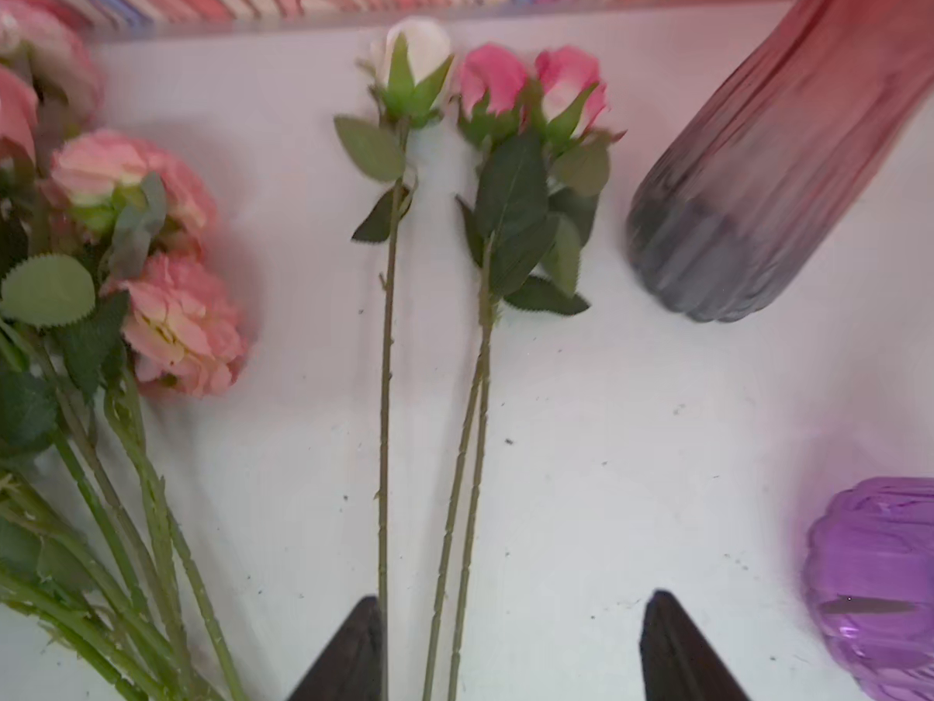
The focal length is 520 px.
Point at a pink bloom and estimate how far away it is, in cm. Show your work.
Pixel: (181, 332)
Endpoints: (160, 254), (202, 395)
Size in the image = √((202 - 160)² + (395 - 254)²) = 147 px
Actual size ≈ 6.8 cm
Distance = focal length · actual size / size in the image = 520 · 6.8 / 147 = 24.1 cm
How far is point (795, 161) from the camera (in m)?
0.220
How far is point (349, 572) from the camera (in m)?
0.262
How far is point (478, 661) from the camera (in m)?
0.256
